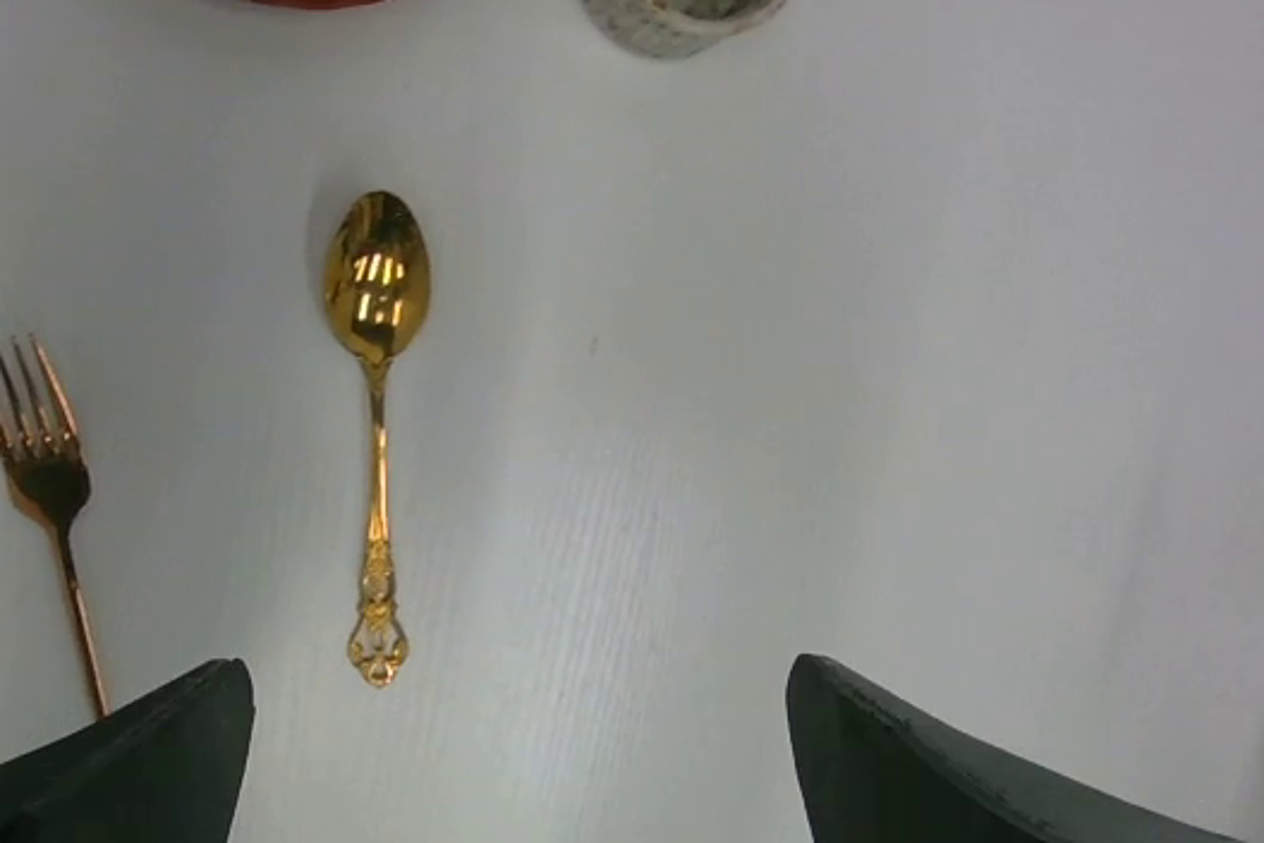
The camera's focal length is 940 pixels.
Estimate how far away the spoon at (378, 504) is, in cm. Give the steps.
Real size ≈ 16.5 cm
Endpoints: (378, 192), (378, 686)
Apparent size = 686 - 192 = 494 px
Depth = focal length × real size / apparent size = 940 × 16.5 / 494 = 31.4 cm
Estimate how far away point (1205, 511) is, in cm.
42.7
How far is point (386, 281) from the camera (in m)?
0.291
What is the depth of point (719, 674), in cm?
37.2
